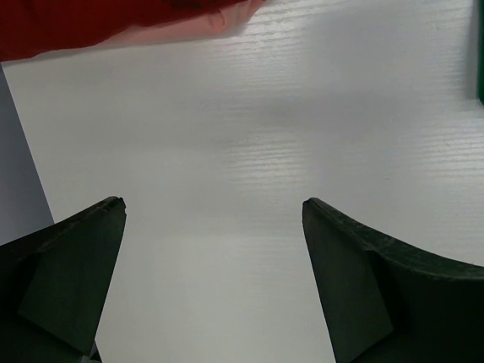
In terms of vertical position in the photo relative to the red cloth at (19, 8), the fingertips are further down.
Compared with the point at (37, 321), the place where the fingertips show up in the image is higher.
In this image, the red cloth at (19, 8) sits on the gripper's left.
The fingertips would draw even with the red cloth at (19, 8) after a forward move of 9.4 centimetres.
